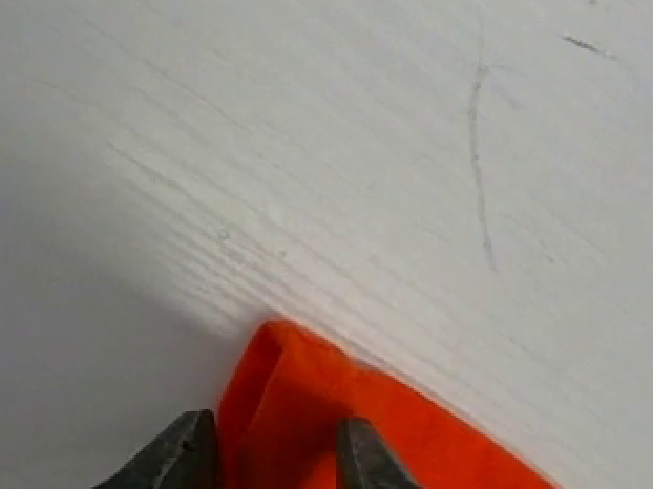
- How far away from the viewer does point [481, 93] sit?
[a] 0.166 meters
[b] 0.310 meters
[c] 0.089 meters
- [a]
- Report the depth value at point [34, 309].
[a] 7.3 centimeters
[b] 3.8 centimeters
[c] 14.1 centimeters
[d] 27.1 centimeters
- [c]
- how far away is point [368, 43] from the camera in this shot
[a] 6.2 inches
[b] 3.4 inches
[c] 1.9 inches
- [a]
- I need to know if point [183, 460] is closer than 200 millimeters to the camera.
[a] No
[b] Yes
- [b]
